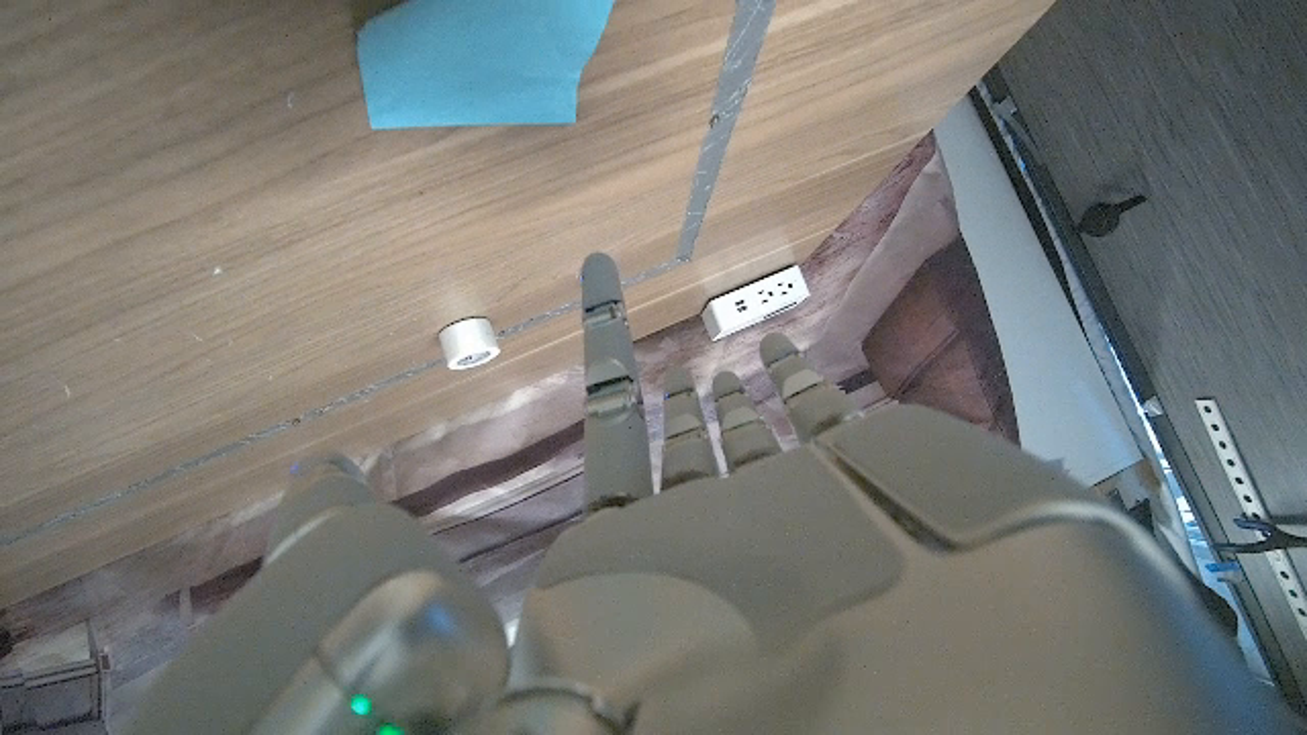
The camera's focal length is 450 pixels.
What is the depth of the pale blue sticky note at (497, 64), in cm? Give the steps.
Real span ≈ 7.1 cm
Edges: (360, 64), (585, 64)
Apparent span = 585 - 360 = 225 px
Distance from the camera = focal length · real span / apparent span = 450 · 7.1 / 225 = 14.2 cm
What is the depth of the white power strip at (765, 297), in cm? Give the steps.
Real span ≈ 14.7 cm
Edges: (705, 324), (804, 280)
Apparent span = √((804 - 705)² + (324 - 280)²) = 108 px
Distance from the camera = focal length · real span / apparent span = 450 · 14.7 / 108 = 61.2 cm
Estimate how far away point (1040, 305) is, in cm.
141.6
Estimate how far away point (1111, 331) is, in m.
1.32
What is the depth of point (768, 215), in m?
0.40
